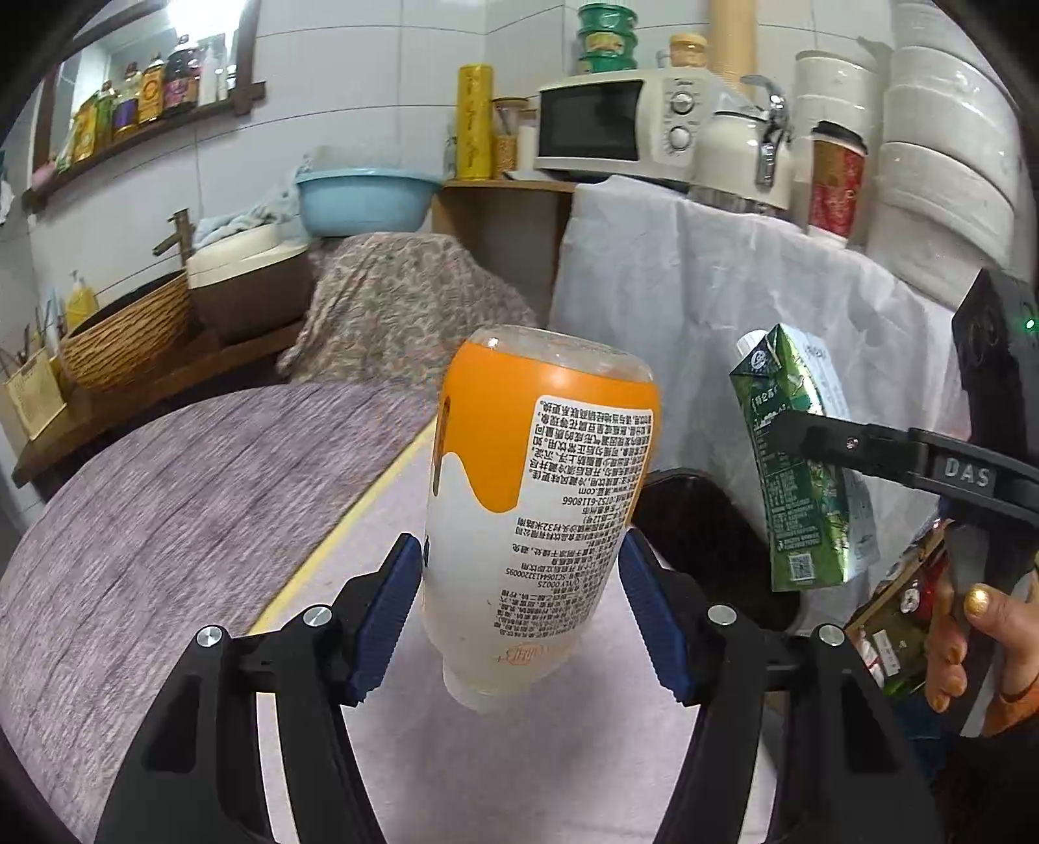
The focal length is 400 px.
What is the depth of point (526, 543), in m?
0.09
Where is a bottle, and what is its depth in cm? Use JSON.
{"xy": [539, 513], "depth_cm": 8.8}
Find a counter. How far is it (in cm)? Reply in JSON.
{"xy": [195, 494], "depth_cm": 27.9}
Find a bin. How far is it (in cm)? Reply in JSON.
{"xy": [715, 526], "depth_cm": 54.1}
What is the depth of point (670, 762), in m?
0.15
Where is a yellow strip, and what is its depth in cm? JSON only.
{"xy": [350, 521], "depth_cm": 27.7}
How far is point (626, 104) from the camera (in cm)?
55.0
